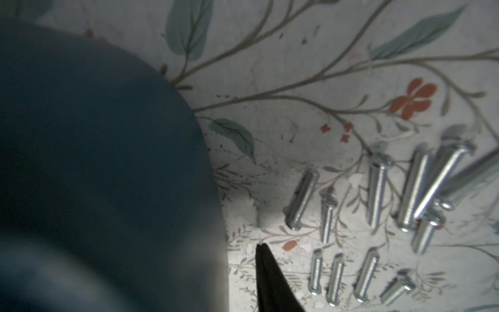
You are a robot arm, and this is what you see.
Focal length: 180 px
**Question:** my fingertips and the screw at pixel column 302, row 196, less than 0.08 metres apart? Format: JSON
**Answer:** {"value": true}

